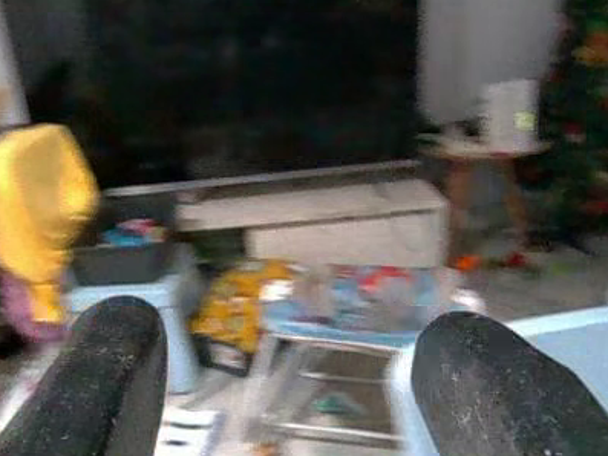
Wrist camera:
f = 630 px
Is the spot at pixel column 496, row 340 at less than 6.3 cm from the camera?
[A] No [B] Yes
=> A
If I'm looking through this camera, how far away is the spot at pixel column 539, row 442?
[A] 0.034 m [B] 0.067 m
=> B
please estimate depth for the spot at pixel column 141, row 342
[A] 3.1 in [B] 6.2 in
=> A
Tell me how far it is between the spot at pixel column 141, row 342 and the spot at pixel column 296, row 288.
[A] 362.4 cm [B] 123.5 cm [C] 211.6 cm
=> B
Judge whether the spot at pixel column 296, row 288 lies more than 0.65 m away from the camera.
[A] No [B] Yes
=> B
